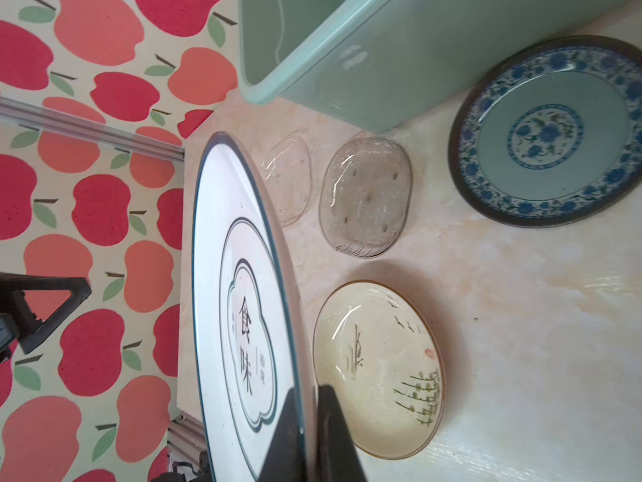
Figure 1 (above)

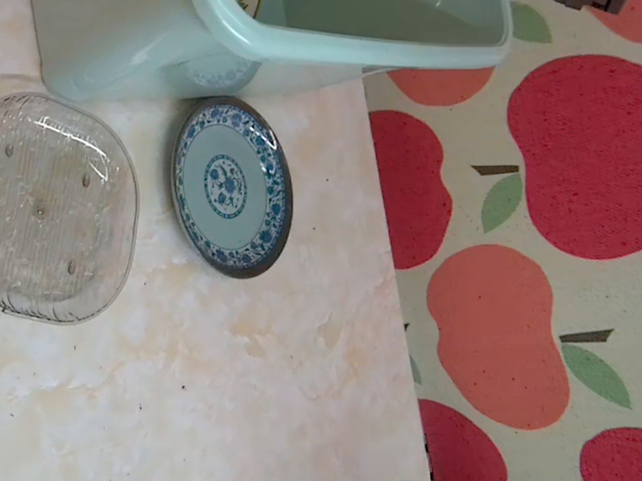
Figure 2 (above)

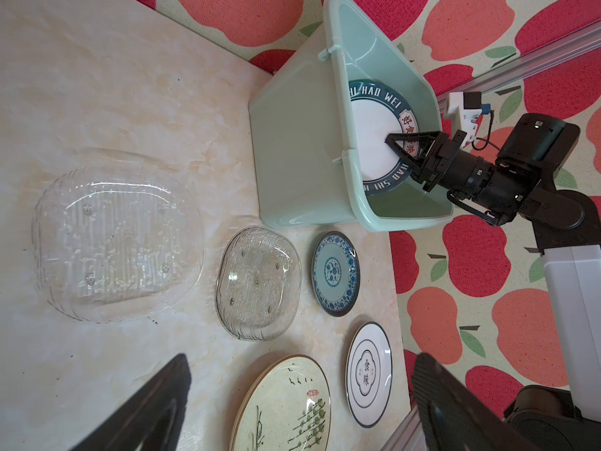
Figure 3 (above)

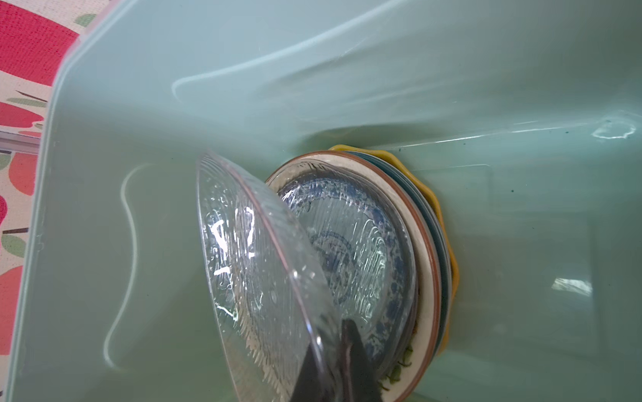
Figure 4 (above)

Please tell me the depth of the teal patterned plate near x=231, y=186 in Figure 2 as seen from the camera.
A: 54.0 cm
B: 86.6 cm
A
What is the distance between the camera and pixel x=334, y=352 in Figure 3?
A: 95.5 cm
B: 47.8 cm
B
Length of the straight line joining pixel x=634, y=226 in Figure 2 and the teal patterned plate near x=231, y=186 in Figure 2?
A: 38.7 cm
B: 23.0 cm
A
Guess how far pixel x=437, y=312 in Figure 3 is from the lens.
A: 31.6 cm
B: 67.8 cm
B
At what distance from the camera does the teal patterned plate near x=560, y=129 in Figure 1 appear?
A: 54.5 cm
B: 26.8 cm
B
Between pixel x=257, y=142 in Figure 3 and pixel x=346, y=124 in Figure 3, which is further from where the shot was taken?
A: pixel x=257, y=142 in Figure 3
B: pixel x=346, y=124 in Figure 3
A
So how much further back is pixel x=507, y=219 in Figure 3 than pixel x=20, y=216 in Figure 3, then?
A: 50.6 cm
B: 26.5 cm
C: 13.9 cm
C
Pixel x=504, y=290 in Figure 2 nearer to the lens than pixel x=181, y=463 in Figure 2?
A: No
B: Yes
A
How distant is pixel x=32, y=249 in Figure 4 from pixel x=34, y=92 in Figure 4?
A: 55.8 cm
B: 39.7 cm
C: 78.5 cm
B
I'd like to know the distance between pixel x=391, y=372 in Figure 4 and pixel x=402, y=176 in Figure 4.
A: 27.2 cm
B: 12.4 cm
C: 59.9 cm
B
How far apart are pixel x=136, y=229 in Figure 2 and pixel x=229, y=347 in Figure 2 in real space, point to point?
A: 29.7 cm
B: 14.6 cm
B
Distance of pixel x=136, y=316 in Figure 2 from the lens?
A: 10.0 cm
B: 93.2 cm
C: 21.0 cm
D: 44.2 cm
D
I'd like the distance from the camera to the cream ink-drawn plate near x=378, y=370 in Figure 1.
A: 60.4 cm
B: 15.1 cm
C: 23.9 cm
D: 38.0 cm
D
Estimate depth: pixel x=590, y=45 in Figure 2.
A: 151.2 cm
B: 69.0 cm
B
